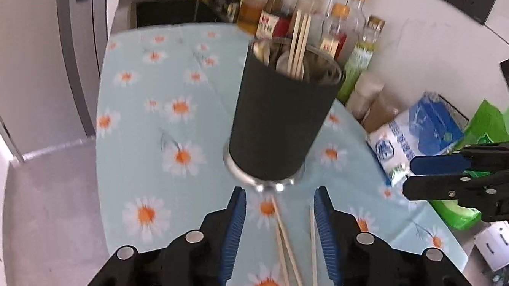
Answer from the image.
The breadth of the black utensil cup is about 96 mm.
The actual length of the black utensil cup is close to 170 mm.
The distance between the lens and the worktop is 314 mm.
